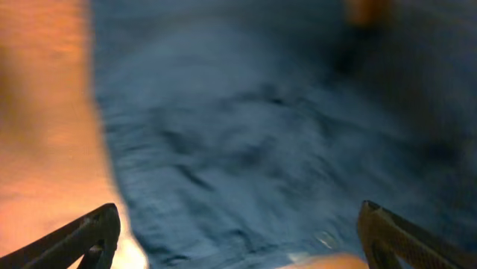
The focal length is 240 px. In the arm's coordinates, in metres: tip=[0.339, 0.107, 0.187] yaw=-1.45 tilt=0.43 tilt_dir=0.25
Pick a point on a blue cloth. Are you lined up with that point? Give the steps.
Blue cloth: pixel (254, 149)
Where the gripper would land: (247, 163)
Offset right in the picture: about 0.009 m
Offset up in the picture: about 0.016 m
Picture right, in the arm's axes = (cos(yaw), sin(yaw)) = (cos(-1.45), sin(-1.45)) = (0.121, -0.993)
Picture up, in the arm's axes = (-sin(yaw), cos(yaw)) = (0.993, 0.121)
Move = offset right * picture right + offset up * picture up = 0.009 * (0.121, -0.993) + 0.016 * (0.993, 0.121) = (0.017, -0.007) m
Target = tip + move = (0.339, 0.107) + (0.017, -0.007) = (0.356, 0.100) m
Distance to move = sqrt(0.017^2 + (-0.007)^2) = 0.018 m
Lined up (within 0.02 m)? 0.018 < 0.02, so yes
